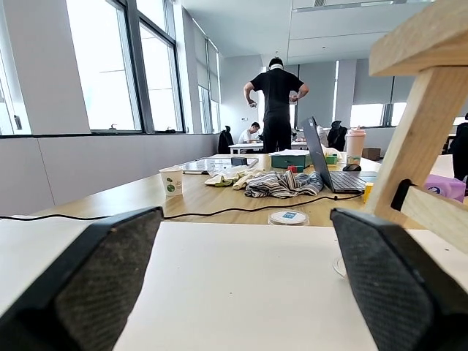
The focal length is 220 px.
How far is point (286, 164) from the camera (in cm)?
111.4
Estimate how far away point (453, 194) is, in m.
0.504
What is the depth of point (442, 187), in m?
0.512
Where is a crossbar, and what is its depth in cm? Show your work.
Position in the image: (439, 213)
Edges: (432, 231), (451, 200)
Span in pixels = √((451 − 432)² + (231 − 200)²) = 36 px
True span ≈ 2.6 cm
Distance from the camera = focal length × true span / span in pixels = 220 × 2.6 / 36 = 15.9 cm
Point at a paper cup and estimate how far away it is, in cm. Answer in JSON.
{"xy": [172, 180], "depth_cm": 74.2}
